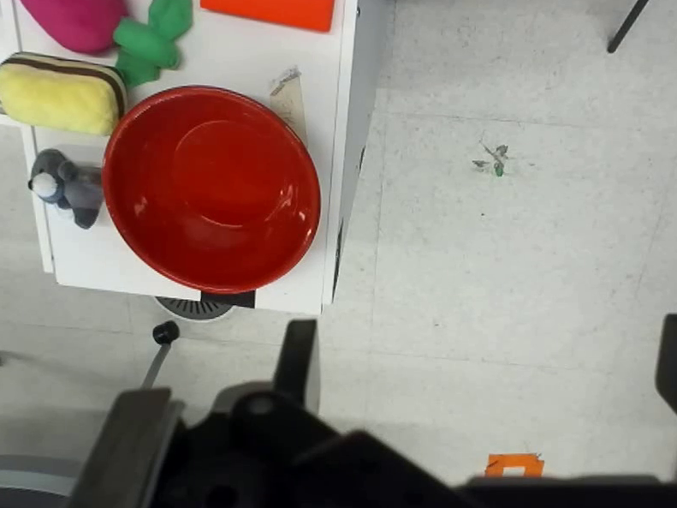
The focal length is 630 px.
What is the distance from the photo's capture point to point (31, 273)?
1596mm

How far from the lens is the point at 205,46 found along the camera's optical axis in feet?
1.526

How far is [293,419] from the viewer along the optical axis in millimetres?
110

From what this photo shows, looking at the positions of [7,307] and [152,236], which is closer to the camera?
[152,236]

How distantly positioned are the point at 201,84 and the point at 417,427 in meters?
1.350

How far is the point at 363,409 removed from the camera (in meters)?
1.646

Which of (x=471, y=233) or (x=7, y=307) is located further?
(x=7, y=307)

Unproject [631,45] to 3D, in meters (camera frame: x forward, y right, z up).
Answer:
(1.173, 0.556, 0.395)

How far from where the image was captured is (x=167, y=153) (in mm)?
494

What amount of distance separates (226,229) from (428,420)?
1.245 metres

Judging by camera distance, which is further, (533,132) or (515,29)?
(533,132)

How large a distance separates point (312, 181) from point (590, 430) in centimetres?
142.8

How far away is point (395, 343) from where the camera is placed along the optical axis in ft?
5.043

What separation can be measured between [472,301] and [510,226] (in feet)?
0.676

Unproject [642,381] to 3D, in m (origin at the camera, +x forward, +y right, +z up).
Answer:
(1.504, 0.754, -0.317)

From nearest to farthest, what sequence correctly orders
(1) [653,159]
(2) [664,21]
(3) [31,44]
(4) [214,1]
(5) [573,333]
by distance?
(4) [214,1]
(3) [31,44]
(2) [664,21]
(1) [653,159]
(5) [573,333]

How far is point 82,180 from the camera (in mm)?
502

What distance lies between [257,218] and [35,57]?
192 mm

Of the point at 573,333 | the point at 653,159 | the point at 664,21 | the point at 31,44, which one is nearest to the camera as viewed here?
the point at 31,44

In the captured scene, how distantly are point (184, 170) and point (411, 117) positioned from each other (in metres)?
0.851

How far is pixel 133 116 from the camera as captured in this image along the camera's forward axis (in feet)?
1.448

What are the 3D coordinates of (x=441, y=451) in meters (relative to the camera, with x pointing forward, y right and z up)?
(1.682, 0.281, -0.540)

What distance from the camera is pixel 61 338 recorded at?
1.675 metres
